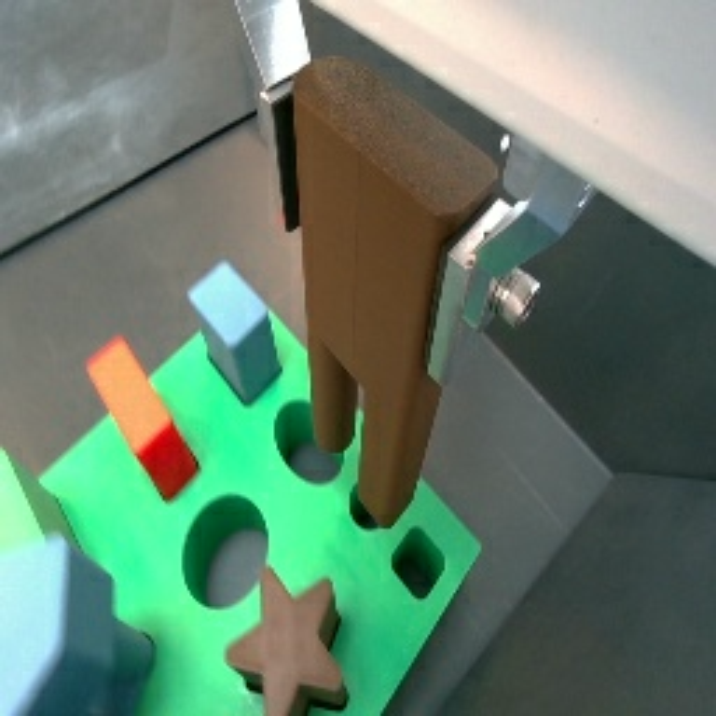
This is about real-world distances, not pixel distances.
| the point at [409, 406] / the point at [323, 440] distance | 9.2 cm |
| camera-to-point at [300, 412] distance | 32.0 cm |
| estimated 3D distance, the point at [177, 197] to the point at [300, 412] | 28.5 cm |
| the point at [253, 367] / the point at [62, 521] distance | 13.4 cm |
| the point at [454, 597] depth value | 29.8 cm |
